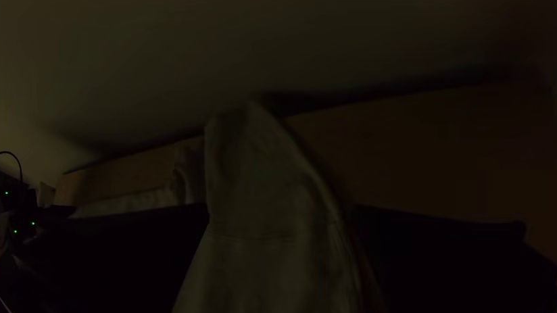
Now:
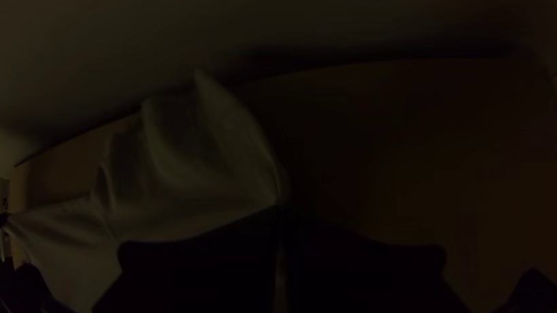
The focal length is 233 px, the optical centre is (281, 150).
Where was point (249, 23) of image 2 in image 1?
[311, 69]
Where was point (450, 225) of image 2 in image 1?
[456, 209]
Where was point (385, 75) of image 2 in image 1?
[406, 105]
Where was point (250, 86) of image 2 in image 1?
[312, 115]
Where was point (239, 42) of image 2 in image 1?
[303, 82]
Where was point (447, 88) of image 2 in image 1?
[452, 111]
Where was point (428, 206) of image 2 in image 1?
[439, 195]
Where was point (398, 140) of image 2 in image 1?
[416, 150]
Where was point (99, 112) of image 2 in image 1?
[176, 130]
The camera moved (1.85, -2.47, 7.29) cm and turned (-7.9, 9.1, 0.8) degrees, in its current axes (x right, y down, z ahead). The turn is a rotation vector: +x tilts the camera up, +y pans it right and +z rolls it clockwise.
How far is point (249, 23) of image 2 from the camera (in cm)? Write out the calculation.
Same point in image 1: (311, 69)
Lens distortion: too large to triangulate
Estimated depth ~ 15.9 cm
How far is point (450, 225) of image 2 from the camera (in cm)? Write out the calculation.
Same point in image 1: (456, 209)
Lens distortion: too large to triangulate
Estimated depth ~ 12.4 cm
